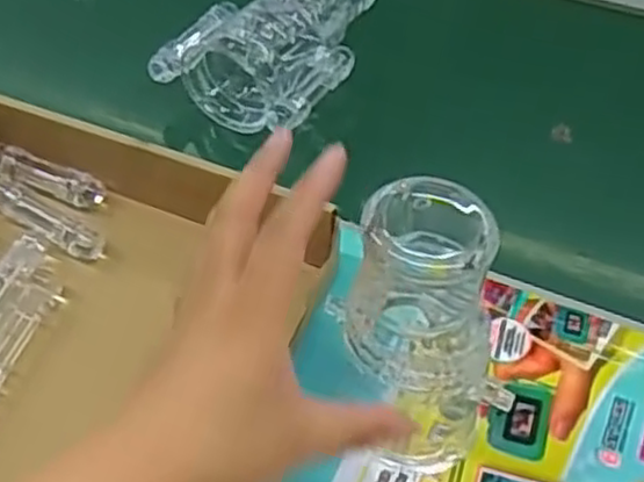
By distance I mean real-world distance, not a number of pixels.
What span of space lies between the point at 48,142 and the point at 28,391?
0.602ft

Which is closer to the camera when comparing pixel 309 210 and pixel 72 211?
pixel 309 210

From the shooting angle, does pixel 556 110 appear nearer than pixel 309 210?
No

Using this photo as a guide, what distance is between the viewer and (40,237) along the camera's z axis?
529 mm

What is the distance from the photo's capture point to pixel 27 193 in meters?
0.553

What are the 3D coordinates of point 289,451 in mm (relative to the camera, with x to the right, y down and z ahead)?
(-12, 79, 311)

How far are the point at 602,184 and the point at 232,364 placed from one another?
0.746m

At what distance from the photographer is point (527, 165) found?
976 mm

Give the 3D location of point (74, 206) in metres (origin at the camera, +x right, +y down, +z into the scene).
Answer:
(-0.168, -0.024, 0.551)

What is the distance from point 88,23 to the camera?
1191 millimetres

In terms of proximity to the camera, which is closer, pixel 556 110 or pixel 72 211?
pixel 72 211

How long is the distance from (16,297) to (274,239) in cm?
25.0

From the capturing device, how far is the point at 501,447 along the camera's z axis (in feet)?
1.490

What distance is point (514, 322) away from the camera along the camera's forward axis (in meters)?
0.498

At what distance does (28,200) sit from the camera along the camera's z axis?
550 mm

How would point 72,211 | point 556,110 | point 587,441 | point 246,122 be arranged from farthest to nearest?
point 556,110 → point 246,122 → point 72,211 → point 587,441

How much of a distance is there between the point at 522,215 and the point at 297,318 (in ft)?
2.031

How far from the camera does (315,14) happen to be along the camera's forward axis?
62.5 centimetres

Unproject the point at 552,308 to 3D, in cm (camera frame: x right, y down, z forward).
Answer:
(14.0, 4.1, 50.5)

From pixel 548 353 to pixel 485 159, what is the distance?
0.530m

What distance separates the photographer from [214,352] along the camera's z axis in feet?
1.011

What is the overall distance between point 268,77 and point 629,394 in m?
0.319

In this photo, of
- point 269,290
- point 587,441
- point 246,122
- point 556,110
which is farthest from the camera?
point 556,110
